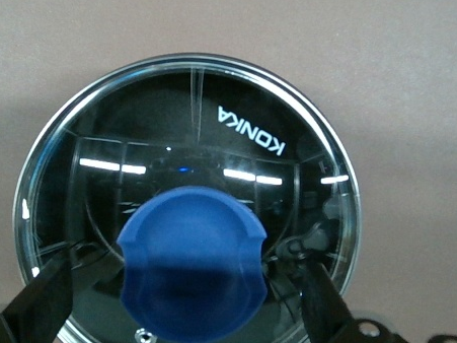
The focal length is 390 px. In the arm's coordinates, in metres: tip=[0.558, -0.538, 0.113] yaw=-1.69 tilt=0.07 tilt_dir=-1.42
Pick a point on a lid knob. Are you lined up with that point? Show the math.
Lid knob: pixel (193, 265)
Spot straight below the gripper: (187, 285)
Offset right in the picture: about 0.003 m
Offset up in the picture: about 0.014 m
Picture right, in the arm's axes = (cos(yaw), sin(yaw)) = (cos(-1.69), sin(-1.69)) = (-0.119, -0.993)
Picture up, in the arm's axes = (-sin(yaw), cos(yaw)) = (0.993, -0.119)
Move = offset right * picture right + offset up * picture up = 0.003 * (-0.119, -0.993) + 0.014 * (0.993, -0.119) = (0.014, -0.005) m
Target = tip + move = (0.558, -0.538) + (0.014, -0.005) = (0.572, -0.543) m
Length of the move = sqrt(0.014^2 + (-0.005)^2) = 0.015 m
Lined up (within 0.02 m)? 0.015 < 0.02, so yes
